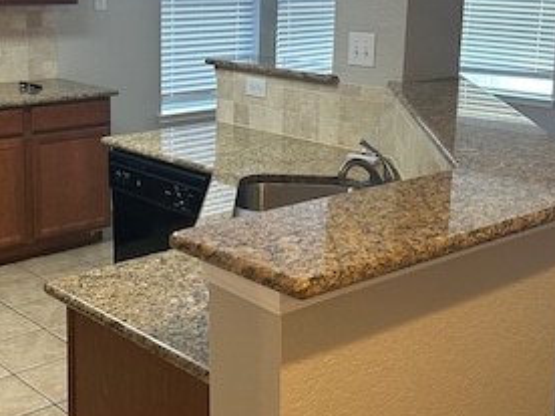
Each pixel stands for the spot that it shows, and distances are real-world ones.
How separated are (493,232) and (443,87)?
5.28 feet

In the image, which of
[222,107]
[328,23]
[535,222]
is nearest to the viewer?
[535,222]

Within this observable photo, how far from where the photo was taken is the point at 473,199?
1486 millimetres

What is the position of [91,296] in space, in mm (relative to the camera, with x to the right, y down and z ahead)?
(-391, 185, 1806)

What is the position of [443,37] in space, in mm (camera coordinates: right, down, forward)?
(564, -588, 3011)

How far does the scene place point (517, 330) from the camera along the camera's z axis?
1.69 m

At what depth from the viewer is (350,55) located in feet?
10.1

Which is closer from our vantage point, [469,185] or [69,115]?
[469,185]

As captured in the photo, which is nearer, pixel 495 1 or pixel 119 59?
pixel 119 59

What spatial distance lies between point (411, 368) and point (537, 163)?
1.89ft

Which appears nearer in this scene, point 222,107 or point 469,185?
point 469,185

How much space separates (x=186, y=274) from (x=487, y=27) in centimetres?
558

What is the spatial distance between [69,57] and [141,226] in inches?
83.8

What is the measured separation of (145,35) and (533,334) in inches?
164

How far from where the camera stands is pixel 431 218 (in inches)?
53.9

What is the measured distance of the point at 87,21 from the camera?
513 centimetres

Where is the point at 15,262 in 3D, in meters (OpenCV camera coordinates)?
(-1.40, 0.29, 4.55)

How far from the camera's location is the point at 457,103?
2553mm

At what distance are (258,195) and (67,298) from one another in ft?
3.07

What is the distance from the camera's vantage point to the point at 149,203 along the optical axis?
328 cm

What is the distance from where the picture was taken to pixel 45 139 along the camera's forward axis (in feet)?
14.6

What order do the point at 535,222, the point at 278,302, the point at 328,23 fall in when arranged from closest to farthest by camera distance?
the point at 278,302 → the point at 535,222 → the point at 328,23

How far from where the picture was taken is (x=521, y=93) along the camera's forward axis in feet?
22.5
